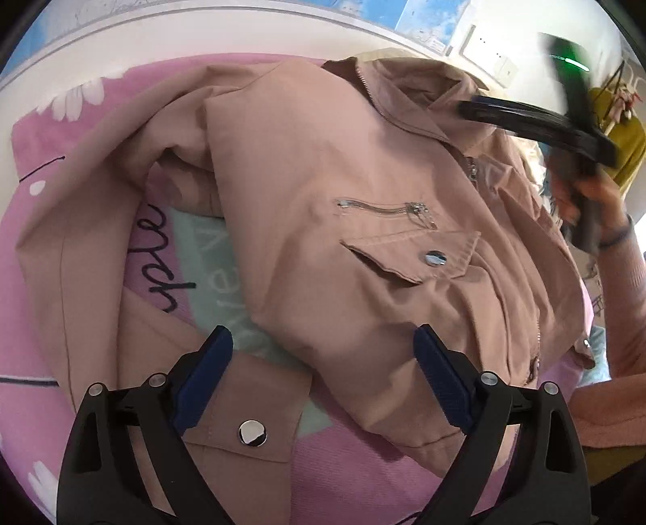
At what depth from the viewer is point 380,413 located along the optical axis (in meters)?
0.105

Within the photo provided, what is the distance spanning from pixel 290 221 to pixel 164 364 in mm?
105

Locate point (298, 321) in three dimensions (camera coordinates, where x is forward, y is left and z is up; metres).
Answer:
(0.112, 0.011, -0.025)

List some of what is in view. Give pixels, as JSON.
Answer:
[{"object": "pink sheet", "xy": [28, 404]}, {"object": "jacket", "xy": [323, 170]}]

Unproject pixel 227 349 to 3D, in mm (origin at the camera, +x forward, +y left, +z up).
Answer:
(101, 43, -37)

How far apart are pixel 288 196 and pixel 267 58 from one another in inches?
10.93

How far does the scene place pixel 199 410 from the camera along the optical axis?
0.223ft

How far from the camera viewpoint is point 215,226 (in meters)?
0.165

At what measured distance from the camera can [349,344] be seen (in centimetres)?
11.1

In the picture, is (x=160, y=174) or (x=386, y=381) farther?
(x=160, y=174)

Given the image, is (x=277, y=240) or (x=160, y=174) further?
(x=160, y=174)

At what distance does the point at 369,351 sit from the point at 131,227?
0.559 ft

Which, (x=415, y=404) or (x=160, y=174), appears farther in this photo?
(x=160, y=174)

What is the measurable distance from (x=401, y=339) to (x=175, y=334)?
12.1 centimetres

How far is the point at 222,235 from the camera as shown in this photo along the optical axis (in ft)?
0.534

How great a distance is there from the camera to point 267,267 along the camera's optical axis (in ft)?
0.394

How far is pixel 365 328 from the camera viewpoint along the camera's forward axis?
4.45 inches

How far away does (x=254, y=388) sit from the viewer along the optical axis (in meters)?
0.115
